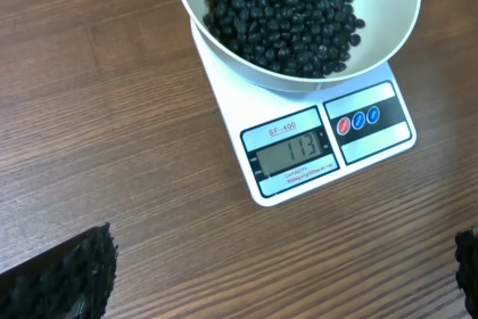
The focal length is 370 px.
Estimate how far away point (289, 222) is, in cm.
29.7
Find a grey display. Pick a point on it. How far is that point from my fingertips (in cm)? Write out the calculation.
Where the fingertips would meet: pixel (291, 250), depth ≈ 9.5 cm
Grey display: pixel (299, 148), depth ≈ 29.5 cm
Ahead = object depth - fingertip depth = 29.5 - 9.5 = 20.0 cm
Right of the fingertips ≈ 0.5 cm
Down from the fingertips ≈ -1.1 cm
Straight-line distance = √(ahead² + right² + down²) = √(20.0² + 0.5² + (-1.1)²) = 20.0 cm
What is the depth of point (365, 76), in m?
0.319
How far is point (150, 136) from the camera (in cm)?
29.4
